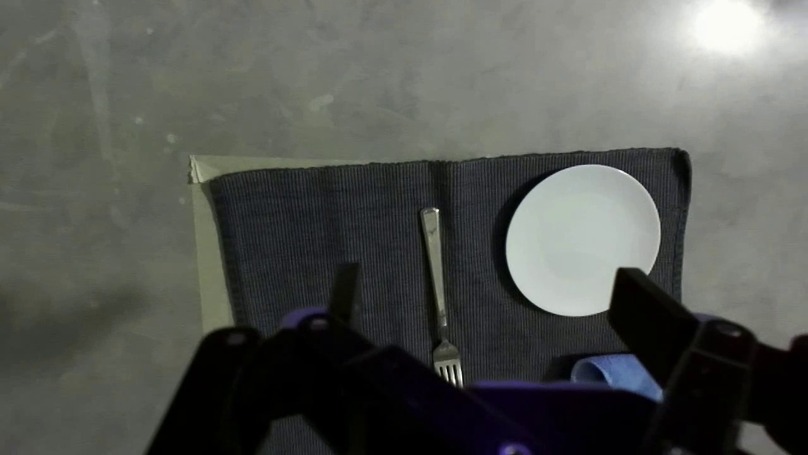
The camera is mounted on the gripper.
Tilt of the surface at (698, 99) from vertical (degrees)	90
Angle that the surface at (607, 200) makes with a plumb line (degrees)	86
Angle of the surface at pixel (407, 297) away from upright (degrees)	88
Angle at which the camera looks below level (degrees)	76
